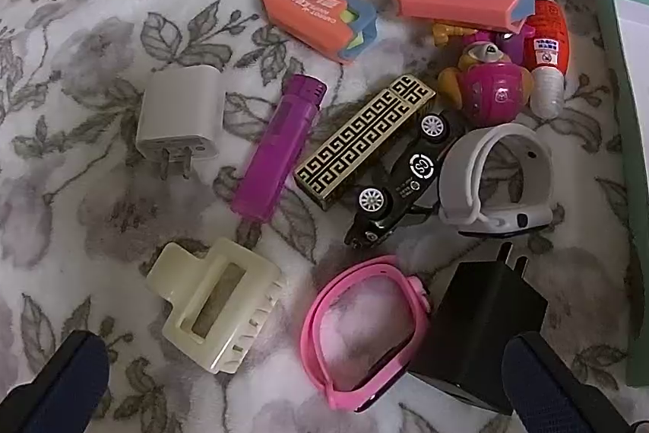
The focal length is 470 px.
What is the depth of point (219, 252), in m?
0.197
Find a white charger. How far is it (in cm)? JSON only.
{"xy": [180, 126], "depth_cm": 22.0}
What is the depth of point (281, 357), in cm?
19.8
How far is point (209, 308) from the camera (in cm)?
19.5
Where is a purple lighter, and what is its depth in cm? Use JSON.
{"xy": [256, 198], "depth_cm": 21.9}
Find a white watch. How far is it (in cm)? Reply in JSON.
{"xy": [463, 208], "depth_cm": 17.7}
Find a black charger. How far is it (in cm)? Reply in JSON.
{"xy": [488, 304], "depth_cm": 15.8}
